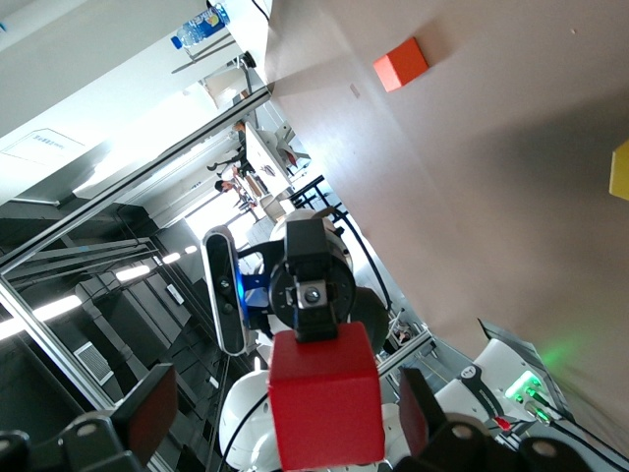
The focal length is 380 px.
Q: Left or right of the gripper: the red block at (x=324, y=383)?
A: Right.
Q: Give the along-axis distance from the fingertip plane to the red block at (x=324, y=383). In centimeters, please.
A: 4.2 centimeters.
